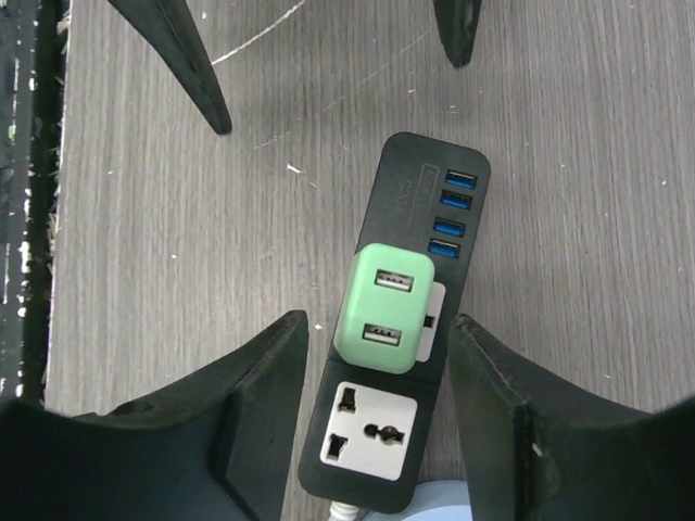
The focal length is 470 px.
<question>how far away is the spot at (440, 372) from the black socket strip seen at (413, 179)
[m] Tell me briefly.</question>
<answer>Roughly 0.083m.</answer>
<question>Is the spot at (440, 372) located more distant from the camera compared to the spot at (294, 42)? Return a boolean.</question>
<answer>false</answer>
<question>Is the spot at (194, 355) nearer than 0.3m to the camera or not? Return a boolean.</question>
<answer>true</answer>
